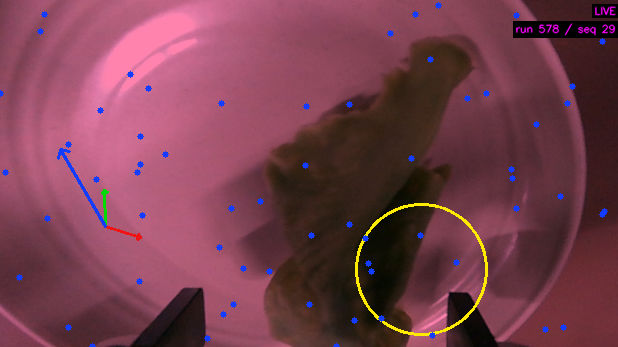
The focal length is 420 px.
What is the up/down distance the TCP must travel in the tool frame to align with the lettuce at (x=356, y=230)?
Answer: Up 4.5 cm.
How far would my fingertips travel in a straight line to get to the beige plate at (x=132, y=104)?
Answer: 10.2 cm.
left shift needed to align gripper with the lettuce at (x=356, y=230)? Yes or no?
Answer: No.
